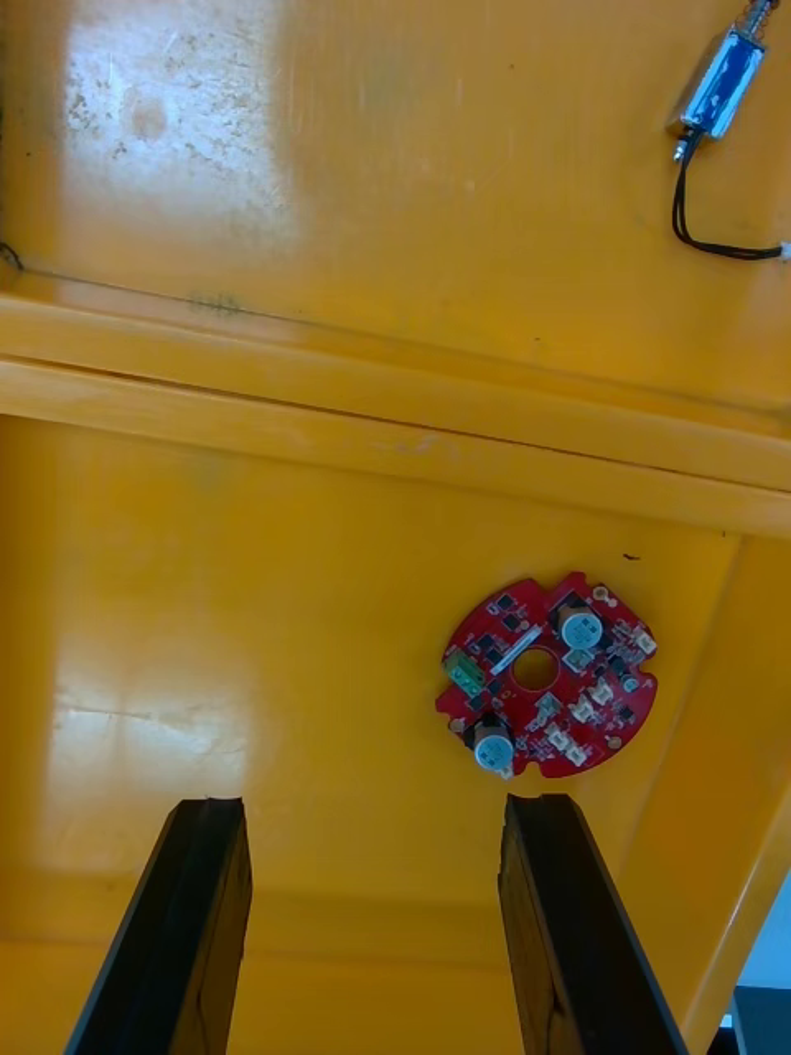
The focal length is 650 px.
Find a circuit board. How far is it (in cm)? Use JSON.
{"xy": [597, 689], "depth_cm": 27.4}
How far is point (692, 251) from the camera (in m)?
0.236
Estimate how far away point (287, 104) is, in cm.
21.3
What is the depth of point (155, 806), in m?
0.295
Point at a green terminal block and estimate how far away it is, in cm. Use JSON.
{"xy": [468, 676], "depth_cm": 26.2}
